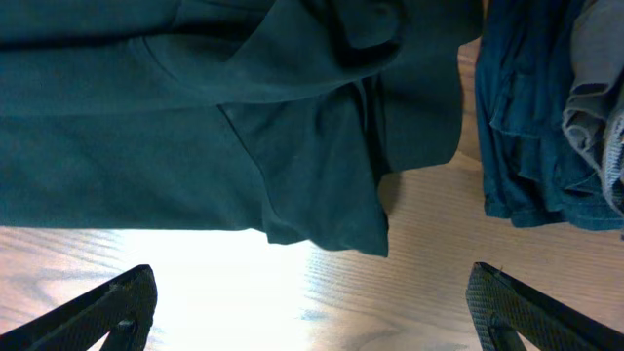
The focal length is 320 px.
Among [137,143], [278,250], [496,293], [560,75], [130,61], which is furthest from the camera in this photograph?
[278,250]

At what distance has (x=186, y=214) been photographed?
0.896ft

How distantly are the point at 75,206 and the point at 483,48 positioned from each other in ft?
1.153

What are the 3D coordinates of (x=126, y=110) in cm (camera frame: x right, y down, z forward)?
(-13.7, -4.7, 23.6)

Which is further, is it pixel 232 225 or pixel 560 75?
pixel 232 225

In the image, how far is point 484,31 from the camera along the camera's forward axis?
8.98 inches

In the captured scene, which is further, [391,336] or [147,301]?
[391,336]

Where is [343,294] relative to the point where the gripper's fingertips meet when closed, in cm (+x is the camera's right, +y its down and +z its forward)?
(3.5, 8.6, 22.1)

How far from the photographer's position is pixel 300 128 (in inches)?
8.42

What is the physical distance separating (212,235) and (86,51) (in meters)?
0.175

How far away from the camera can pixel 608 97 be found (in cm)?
15.7

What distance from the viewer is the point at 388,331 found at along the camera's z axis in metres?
0.332

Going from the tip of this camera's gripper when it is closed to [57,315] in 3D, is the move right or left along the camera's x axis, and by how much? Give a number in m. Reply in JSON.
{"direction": "left", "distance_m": 0.051}

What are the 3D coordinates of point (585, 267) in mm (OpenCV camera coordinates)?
(270, 92, 306)

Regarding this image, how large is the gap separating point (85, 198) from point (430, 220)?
30.3 cm

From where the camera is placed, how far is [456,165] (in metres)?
0.271

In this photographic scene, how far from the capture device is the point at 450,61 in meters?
0.237

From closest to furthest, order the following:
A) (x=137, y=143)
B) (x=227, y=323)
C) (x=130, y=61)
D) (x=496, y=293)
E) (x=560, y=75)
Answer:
1. (x=496, y=293)
2. (x=560, y=75)
3. (x=130, y=61)
4. (x=137, y=143)
5. (x=227, y=323)

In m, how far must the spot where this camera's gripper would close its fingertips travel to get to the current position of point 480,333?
0.051

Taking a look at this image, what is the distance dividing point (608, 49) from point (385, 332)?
298 mm

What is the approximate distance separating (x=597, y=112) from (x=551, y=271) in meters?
0.215

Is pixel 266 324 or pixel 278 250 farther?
pixel 266 324

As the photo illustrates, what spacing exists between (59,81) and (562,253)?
45.6 centimetres

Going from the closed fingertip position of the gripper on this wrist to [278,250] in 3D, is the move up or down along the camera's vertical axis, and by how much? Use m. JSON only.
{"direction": "down", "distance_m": 0.037}

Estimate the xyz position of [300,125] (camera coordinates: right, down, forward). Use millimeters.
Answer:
(-5, -33, 214)

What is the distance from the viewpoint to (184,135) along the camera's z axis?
0.245m

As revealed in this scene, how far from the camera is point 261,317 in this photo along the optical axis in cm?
32.4
